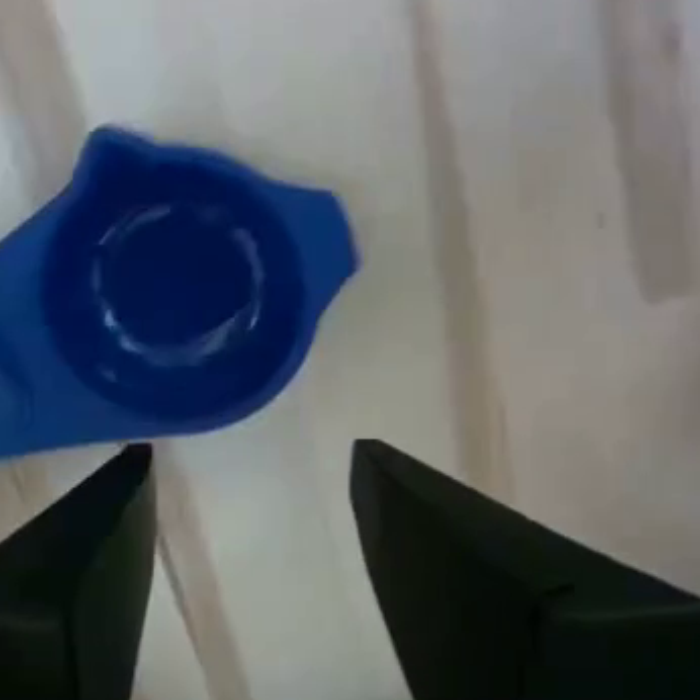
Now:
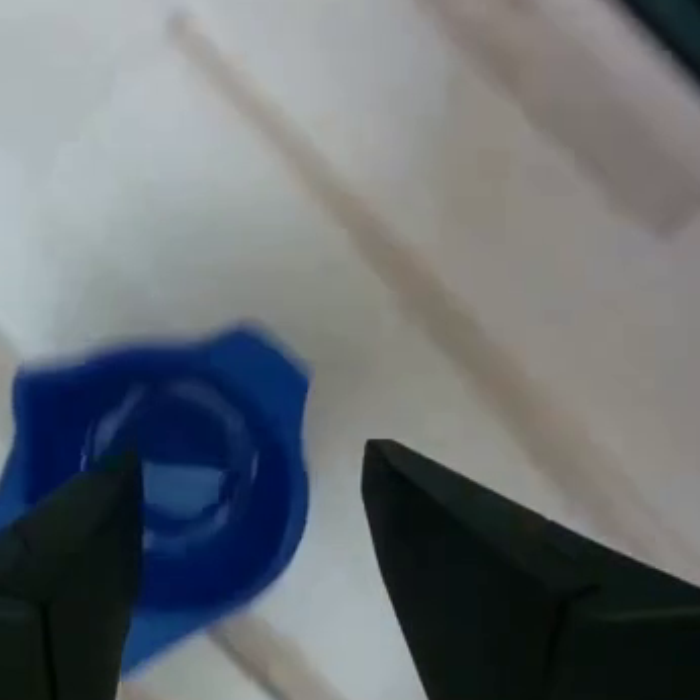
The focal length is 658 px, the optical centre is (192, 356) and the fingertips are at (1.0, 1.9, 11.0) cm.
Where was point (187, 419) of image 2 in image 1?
[218, 248]
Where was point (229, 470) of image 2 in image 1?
[238, 313]
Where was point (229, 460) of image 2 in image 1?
[245, 305]
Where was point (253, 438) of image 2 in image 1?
[263, 293]
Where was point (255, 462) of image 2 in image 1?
[257, 313]
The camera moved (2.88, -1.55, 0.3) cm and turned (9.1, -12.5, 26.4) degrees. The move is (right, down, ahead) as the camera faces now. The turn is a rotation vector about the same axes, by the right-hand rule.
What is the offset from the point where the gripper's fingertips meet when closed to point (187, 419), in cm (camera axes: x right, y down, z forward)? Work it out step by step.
In image 1: (218, 248)
Lens distortion: small
Corrected for the turn = (218, 248) rotated by (-9.1, 12.5, -26.4) degrees = (331, 316)
Parallax in x = 331 - 187 = 144 px
Pixels from centre = 331 - 192 = 139 px
Depth = (focal length * move right - pixels from centre * move ahead) / parallax = (658 * 2.88 - 139 * 0.3) / 144 = (1895.04 - 41.7) / 144 = 1853.34 / 144 = 12.9 cm
Right of the camera = (x - centre x) * depth / focal length = (187 - 192) * 12.9 / 658 = -0.1 cm
Down from the camera = (y - centre y) * depth / focal length = (419 - 356) * 12.9 / 658 = 1.2 cm
From the fingertips = (right, down, depth) - fingertips = (-0.1, 1.2, 12.9) - (1.0, 1.9, 11.0) = (-1.1, -0.7, 1.9) cm
Between the fingers? no
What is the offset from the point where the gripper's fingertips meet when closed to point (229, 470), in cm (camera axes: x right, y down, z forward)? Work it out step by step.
In image 1: (238, 313)
Lens distortion: small
Corrected for the turn = (238, 313) rotated by (-9.1, 12.5, -26.4) degrees = (381, 365)
Parallax in x = 381 - 229 = 152 px
Pixels from centre = 381 - 192 = 189 px
Depth = (focal length * move right - pixels from centre * move ahead) / parallax = (658 * 2.88 - 189 * 0.3) / 152 = (1895.04 - 56.7) / 152 = 1838.34 / 152 = 12.1 cm
Right of the camera = (x - centre x) * depth / focal length = (229 - 192) * 12.1 / 658 = 0.7 cm
Down from the camera = (y - centre y) * depth / focal length = (470 - 356) * 12.1 / 658 = 2.1 cm
From the fingertips = (right, down, depth) - fingertips = (0.7, 2.1, 12.1) - (1.0, 1.9, 11.0) = (-0.3, 0.2, 1.1) cm
Between the fingers? maybe
